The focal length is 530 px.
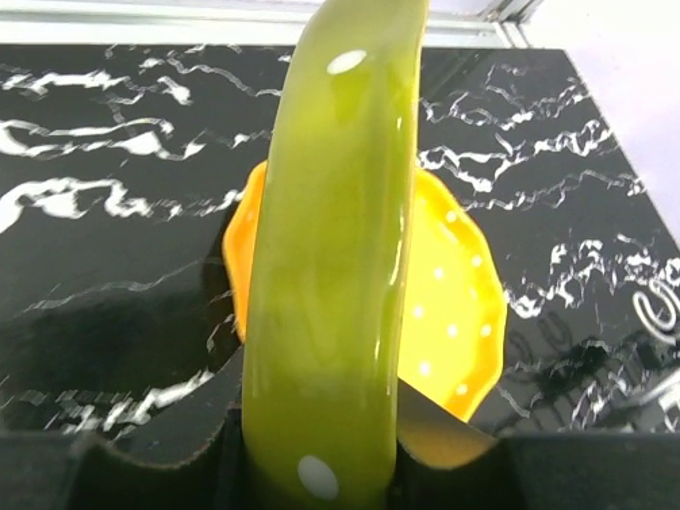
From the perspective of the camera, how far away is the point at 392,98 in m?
0.08

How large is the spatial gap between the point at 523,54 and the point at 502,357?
0.37 metres

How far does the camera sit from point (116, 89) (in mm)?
313

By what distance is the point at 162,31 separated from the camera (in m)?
0.36

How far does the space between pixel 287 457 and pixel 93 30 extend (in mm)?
346

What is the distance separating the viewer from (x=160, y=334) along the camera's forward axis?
0.876ft

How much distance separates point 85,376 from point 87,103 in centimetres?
15.8

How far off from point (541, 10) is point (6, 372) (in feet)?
2.13

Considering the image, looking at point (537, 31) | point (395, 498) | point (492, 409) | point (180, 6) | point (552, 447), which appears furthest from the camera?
point (537, 31)

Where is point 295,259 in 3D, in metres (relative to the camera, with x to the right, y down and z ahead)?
(-0.007, 0.001, 0.079)

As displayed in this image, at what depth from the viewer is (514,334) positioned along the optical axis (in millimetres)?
394

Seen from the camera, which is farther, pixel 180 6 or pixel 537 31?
pixel 537 31

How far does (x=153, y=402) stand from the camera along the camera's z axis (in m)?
0.25

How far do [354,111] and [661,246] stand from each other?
0.57 meters

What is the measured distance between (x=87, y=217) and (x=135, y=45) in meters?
0.13

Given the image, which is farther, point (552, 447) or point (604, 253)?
point (604, 253)

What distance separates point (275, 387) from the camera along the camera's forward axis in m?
0.08

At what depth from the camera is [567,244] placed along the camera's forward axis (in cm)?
47.1

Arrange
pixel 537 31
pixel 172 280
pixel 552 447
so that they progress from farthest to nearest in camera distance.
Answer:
1. pixel 537 31
2. pixel 172 280
3. pixel 552 447

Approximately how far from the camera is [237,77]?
0.36 metres

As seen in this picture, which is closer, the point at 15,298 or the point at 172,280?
the point at 15,298

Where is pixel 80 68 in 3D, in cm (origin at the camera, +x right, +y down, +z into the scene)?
(-15.3, -11.0, 30.7)

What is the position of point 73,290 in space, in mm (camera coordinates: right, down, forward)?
(-132, 17, 255)
